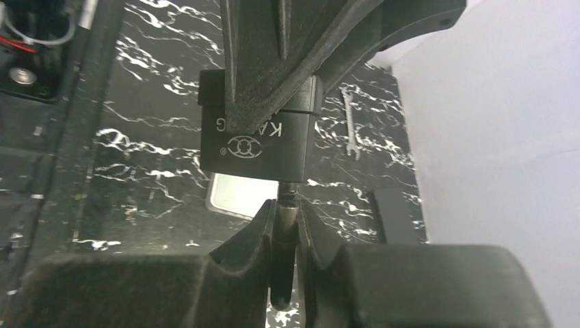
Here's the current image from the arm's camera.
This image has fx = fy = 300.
[request] Distance of the surface at (562, 116) from camera < 100 cm?
[reply] yep
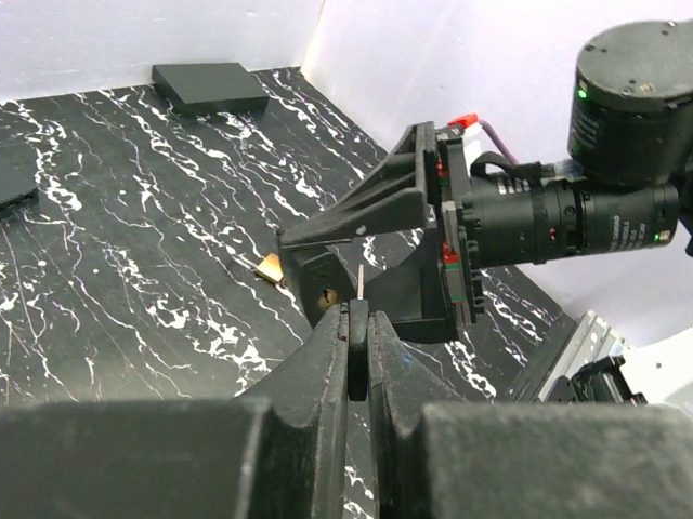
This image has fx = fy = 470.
[request] Distance of the surface at (334, 342) from camera < 7 cm?
[reply] nope
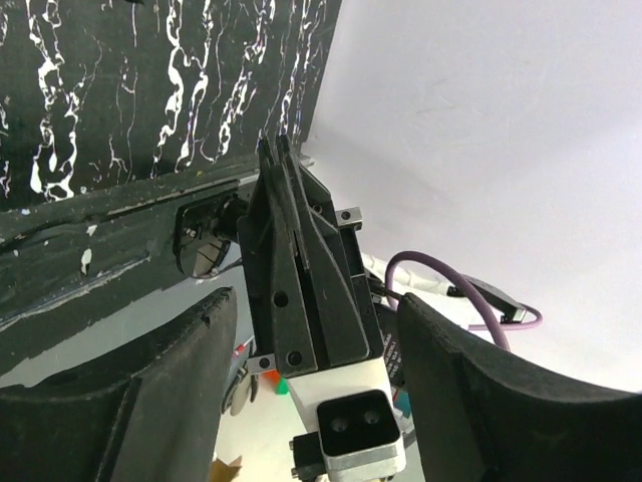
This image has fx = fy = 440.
[request] Distance of the surface at (395, 131) from camera < 60 cm?
[reply] nope
